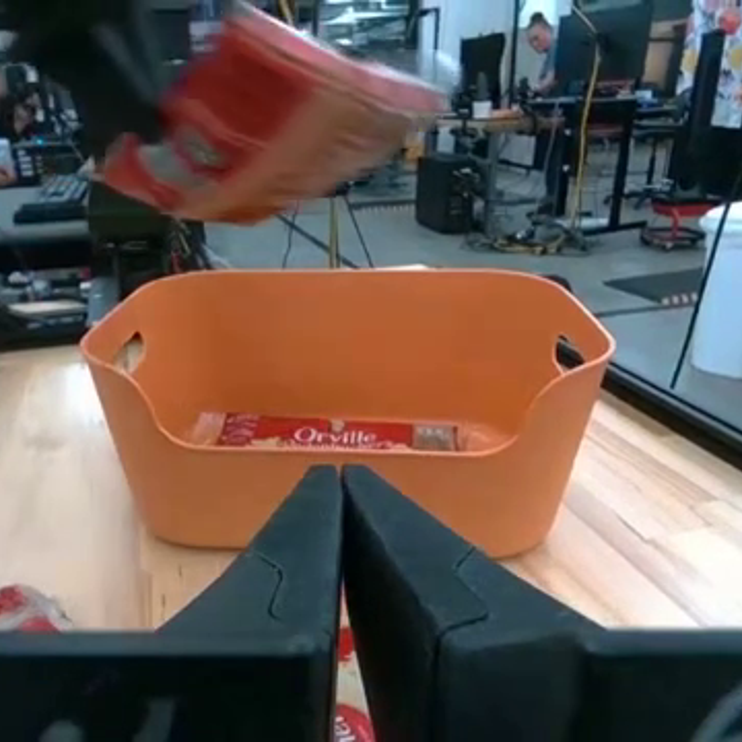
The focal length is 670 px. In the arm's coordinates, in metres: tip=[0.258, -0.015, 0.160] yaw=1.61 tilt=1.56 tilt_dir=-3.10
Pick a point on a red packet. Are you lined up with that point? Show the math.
Red packet: pixel (13, 609)
Going straight down, the gripper lands: below the picture
Gap right in the picture ~ -0.148 m
Gap up in the picture ~ 0.165 m
Picture right, in the arm's axes = (cos(yaw), sin(yaw)) = (cos(1.61), sin(1.61)) = (-0.039, 0.999)
Picture up, in the arm's axes = (-sin(yaw), cos(yaw)) = (-0.999, -0.039)
Move = gap right * picture right + gap up * picture up = -0.148 * (-0.039, 0.999) + 0.165 * (-0.999, -0.039) = (-0.159, -0.154) m
Target = tip + move = (0.258, -0.015) + (-0.159, -0.154) = (0.099, -0.169) m
Distance to move = sqrt((-0.159)**2 + (-0.154)**2) = 0.221 m
Lined up (within 0.02 m)? 0.221 >= 0.02, so no
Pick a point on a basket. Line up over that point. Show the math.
Basket: pixel (413, 347)
Going straight down, the gripper lands: below the picture
Gap right in the picture ~ 0.079 m
Gap up in the picture ~ 0.361 m
Picture right, in the arm's axes = (cos(yaw), sin(yaw)) = (cos(1.61), sin(1.61)) = (-0.039, 0.999)
Picture up, in the arm's axes = (-sin(yaw), cos(yaw)) = (-0.999, -0.039)
Move = gap right * picture right + gap up * picture up = 0.079 * (-0.039, 0.999) + 0.361 * (-0.999, -0.039) = (-0.364, 0.065) m
Target = tip + move = (0.258, -0.015) + (-0.364, 0.065) = (-0.106, 0.050) m
Distance to move = sqrt((-0.364)**2 + 0.065**2) = 0.370 m
Already lined up (within 0.02 m)? 0.370 >= 0.02, so no
